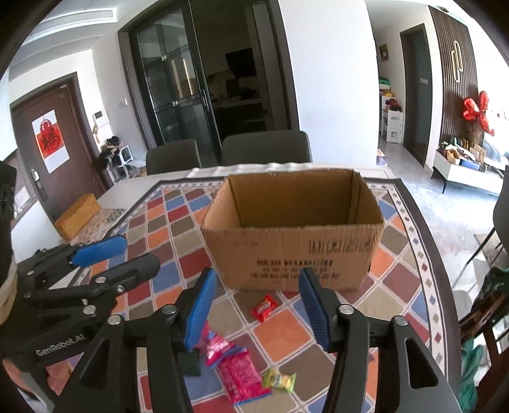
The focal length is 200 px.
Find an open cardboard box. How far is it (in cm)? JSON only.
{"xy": [293, 241], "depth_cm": 22.5}
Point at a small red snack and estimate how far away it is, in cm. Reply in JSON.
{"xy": [264, 307], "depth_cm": 28.4}
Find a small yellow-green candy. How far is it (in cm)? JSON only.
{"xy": [279, 378], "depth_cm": 19.0}
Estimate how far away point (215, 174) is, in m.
0.747
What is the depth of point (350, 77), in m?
0.942
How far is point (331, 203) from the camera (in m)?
0.347
